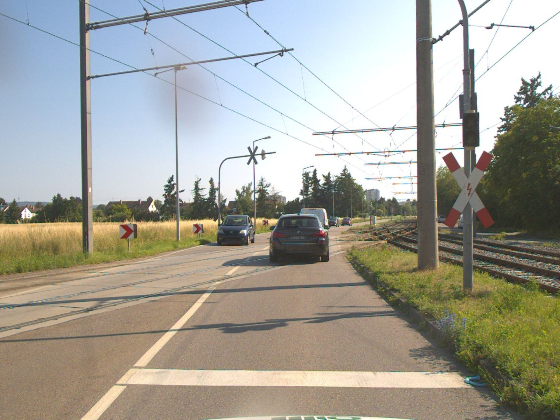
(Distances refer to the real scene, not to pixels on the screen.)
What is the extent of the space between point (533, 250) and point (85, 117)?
1870cm

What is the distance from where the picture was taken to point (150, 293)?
10.4m

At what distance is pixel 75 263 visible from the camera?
675 inches

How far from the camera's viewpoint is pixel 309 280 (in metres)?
12.3

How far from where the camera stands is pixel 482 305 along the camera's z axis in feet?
25.8

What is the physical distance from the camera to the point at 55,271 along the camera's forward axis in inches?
604

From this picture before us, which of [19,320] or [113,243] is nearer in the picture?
[19,320]

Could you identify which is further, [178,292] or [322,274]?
[322,274]

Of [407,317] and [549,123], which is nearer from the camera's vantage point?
[407,317]

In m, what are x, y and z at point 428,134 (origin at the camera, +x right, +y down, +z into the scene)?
(3.41, -1.66, 12.95)

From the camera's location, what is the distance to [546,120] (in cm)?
4324

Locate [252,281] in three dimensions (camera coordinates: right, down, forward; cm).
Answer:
(-58, 145, 1209)

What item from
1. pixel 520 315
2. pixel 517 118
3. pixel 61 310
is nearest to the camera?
pixel 520 315

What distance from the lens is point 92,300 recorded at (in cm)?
950

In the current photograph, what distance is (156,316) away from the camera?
813 cm

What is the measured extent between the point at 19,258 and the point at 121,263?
3.58 meters

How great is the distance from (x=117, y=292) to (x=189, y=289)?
1.34 metres

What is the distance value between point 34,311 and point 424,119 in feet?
29.5

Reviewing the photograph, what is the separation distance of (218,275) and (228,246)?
1378cm

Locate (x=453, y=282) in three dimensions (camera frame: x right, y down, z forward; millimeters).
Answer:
(3209, 1272, 10411)

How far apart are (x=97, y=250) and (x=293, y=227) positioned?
7.42 metres

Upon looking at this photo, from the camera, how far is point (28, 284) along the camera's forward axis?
12.4m

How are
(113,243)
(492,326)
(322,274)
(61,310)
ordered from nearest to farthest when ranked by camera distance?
(492,326)
(61,310)
(322,274)
(113,243)
